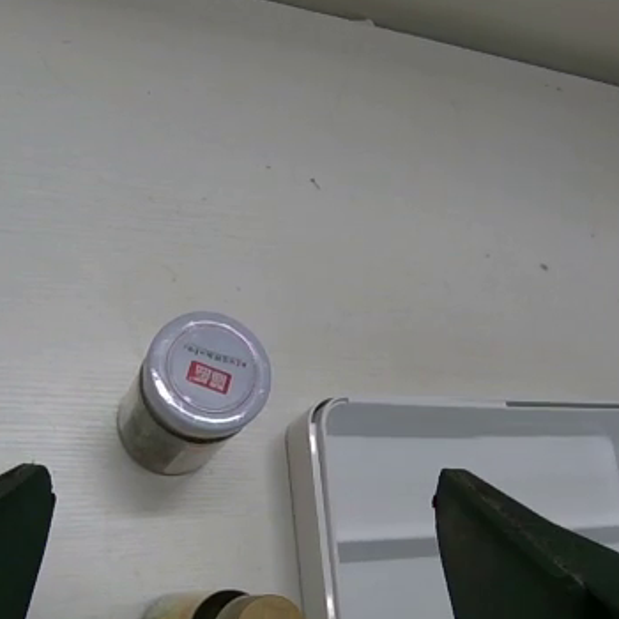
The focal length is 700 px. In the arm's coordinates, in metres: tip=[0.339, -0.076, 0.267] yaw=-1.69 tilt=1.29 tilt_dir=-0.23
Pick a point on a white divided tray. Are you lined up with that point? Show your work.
White divided tray: pixel (586, 464)
Where the gripper would land if lowered vertically: (88, 602)
Offset right in the picture ≈ 0.346 m
Offset up in the picture ≈ 0.111 m
Picture right, in the arm's axes = (cos(yaw), sin(yaw)) = (cos(-1.69), sin(-1.69)) = (-0.119, -0.993)
Picture up, in the arm's axes = (-sin(yaw), cos(yaw)) = (0.993, -0.119)
Move = offset right × picture right + offset up × picture up = 0.346 × (-0.119, -0.993) + 0.111 × (0.993, -0.119) = (0.069, -0.357) m
Target = tip + move = (0.339, -0.076) + (0.069, -0.357) = (0.408, -0.433) m
Distance to move = √(0.069² + (-0.357)²) = 0.364 m
Lined up (within 0.02 m)? 0.364 ≥ 0.02, so no
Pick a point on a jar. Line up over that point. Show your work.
Jar: pixel (200, 384)
Where the gripper would land if lowered vertically: (88, 602)
Offset right in the picture ≈ 0.030 m
Offset up in the picture ≈ 0.090 m
Picture right, in the arm's axes = (cos(yaw), sin(yaw)) = (cos(-1.69), sin(-1.69)) = (-0.119, -0.993)
Picture up, in the arm's axes = (-sin(yaw), cos(yaw)) = (0.993, -0.119)
Move = offset right × picture right + offset up × picture up = 0.030 × (-0.119, -0.993) + 0.090 × (0.993, -0.119) = (0.086, -0.040) m
Target = tip + move = (0.339, -0.076) + (0.086, -0.040) = (0.425, -0.116) m
Distance to move = √(0.086² + (-0.040)²) = 0.095 m
Lined up already (within 0.02 m)? 0.095 ≥ 0.02, so no
